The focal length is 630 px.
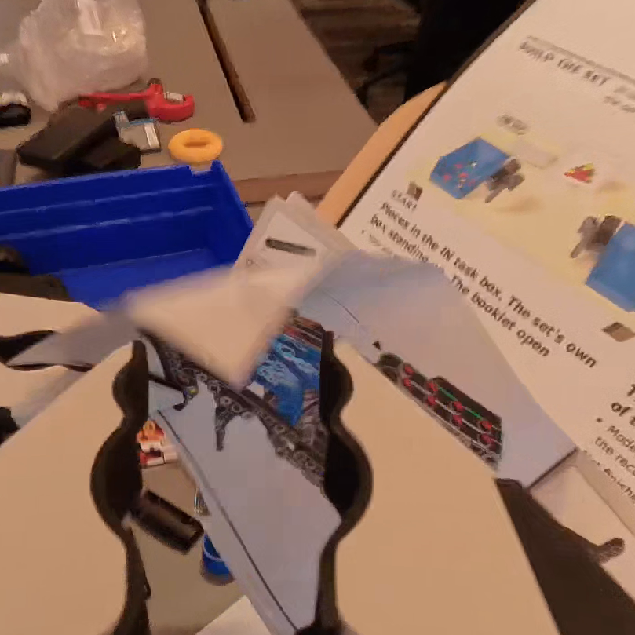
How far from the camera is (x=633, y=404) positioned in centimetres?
22.6

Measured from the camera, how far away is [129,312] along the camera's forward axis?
0.21 metres

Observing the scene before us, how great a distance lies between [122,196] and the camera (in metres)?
0.66

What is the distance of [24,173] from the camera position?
30.55 inches

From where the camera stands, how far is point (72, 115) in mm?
789

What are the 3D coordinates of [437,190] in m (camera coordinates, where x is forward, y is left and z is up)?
(0.294, -0.047, 0.051)

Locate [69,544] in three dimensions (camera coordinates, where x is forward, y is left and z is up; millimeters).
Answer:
(74, 32, -29)

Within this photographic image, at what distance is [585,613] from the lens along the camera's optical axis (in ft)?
0.24

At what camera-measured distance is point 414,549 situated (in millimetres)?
80

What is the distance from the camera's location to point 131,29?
918mm

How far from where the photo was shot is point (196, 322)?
20.0 centimetres
